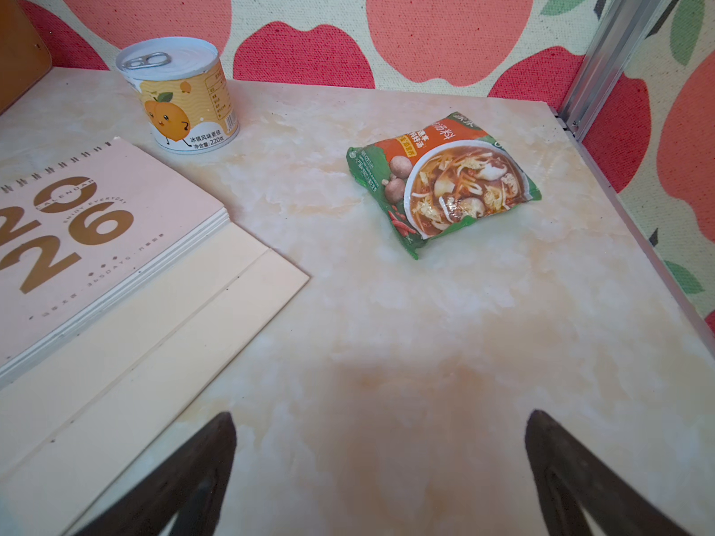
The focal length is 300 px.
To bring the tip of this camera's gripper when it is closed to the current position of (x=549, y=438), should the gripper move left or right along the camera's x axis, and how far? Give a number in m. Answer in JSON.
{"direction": "right", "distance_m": 0.048}

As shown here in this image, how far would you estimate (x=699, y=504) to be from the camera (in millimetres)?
136

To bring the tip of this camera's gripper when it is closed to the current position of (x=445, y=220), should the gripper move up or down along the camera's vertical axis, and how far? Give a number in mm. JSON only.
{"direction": "up", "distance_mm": 78}

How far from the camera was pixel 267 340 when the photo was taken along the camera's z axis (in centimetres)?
18.0

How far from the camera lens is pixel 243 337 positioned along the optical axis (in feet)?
0.594

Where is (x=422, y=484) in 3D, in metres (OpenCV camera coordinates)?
(0.031, 0.094, 0.141)

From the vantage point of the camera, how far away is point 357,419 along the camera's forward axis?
157 millimetres

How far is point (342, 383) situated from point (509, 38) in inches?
15.38

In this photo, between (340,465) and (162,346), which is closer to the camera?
(340,465)

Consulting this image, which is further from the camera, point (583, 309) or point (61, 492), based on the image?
point (583, 309)

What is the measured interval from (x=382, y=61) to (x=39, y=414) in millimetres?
412

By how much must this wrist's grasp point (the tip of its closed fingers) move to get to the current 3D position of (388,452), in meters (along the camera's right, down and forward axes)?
(0.008, 0.036, 0.052)

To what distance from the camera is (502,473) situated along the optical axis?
5.64 inches

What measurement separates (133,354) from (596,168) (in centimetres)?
46.9

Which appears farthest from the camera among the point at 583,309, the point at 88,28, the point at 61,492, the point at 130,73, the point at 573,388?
the point at 88,28

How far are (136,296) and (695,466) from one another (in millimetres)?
323

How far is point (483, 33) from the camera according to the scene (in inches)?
12.93

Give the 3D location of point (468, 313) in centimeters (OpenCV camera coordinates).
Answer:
(7.3, 2.7, 19.2)

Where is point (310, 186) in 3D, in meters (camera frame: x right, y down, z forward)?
(-0.039, -0.066, 0.261)

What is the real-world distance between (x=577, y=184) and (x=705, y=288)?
0.418ft

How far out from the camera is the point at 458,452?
0.148 metres

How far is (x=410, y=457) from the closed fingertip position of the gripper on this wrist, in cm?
6.7

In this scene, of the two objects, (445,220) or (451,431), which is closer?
(451,431)

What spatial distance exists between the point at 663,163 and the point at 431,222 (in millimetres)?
286

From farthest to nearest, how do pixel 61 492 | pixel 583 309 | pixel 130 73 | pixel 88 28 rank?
pixel 88 28 → pixel 130 73 → pixel 583 309 → pixel 61 492

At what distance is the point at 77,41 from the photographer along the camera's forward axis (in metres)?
0.396

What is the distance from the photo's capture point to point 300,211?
242mm
